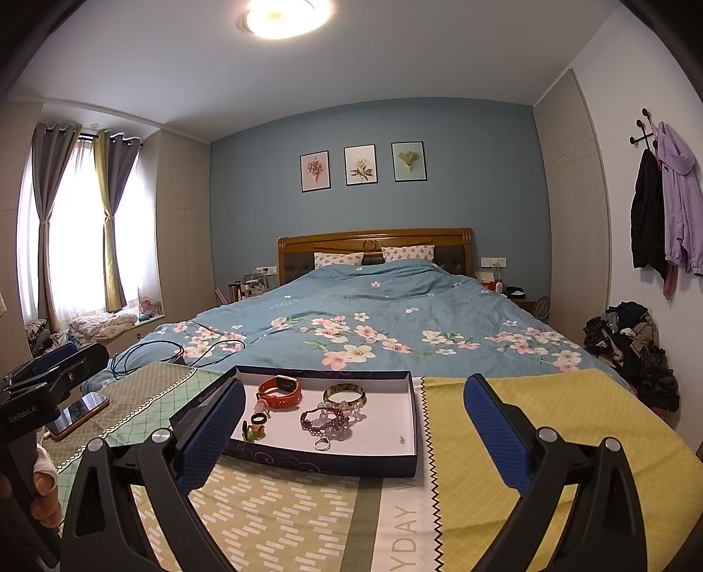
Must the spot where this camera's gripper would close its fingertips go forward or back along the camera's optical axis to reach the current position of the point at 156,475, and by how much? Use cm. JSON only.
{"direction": "back", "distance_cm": 8.5}

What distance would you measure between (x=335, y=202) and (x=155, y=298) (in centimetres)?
200.2

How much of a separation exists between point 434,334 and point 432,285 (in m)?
0.931

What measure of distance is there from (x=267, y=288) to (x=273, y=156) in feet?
4.605

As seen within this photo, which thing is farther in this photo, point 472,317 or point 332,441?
point 472,317

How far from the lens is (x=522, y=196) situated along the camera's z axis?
2025 millimetres

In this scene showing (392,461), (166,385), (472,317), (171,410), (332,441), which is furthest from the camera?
(472,317)

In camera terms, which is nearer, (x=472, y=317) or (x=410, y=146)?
(x=472, y=317)

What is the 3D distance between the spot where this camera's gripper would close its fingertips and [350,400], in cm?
26.9

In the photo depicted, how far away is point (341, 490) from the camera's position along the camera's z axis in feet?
0.696

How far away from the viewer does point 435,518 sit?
0.166 m

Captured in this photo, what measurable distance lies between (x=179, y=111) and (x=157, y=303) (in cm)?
187.4

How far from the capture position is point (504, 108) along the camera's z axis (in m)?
1.842

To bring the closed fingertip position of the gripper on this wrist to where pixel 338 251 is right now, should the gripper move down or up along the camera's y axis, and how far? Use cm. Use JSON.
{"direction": "up", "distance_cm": 51.5}

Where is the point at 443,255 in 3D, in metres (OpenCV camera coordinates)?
(0.768, -0.417, 2.169)

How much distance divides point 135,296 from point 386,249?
8.423 feet

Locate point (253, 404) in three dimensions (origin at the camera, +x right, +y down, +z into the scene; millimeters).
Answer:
(-150, 149, 367)

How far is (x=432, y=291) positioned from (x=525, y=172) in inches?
65.05

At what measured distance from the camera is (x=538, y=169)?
1914 millimetres

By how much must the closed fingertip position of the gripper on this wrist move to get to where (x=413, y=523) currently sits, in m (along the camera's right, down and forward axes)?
(0.049, 0.145, 0.037)

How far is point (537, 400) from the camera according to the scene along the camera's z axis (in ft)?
1.000

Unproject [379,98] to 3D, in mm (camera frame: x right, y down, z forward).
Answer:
(263, -2022, 2072)

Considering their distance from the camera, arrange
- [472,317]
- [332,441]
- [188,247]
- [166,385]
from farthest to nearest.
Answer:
[188,247]
[472,317]
[166,385]
[332,441]

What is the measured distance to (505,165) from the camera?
6.548ft

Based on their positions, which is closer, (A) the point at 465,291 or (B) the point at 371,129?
(A) the point at 465,291

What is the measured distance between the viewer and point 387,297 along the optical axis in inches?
59.94

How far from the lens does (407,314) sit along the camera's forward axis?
1.171 meters
